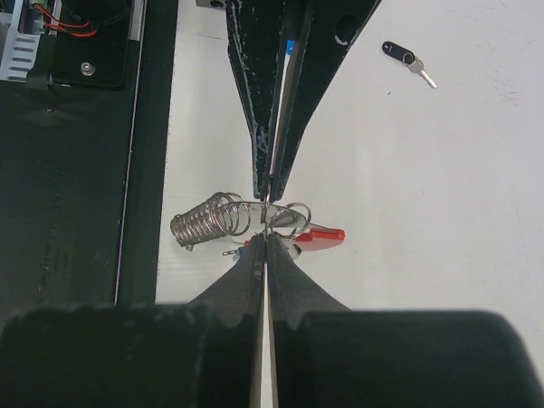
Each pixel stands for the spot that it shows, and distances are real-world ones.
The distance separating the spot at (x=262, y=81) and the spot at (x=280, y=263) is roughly 6.5 cm.
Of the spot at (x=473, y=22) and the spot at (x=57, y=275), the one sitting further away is the spot at (x=473, y=22).
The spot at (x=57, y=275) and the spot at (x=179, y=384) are 34.0 cm apart.
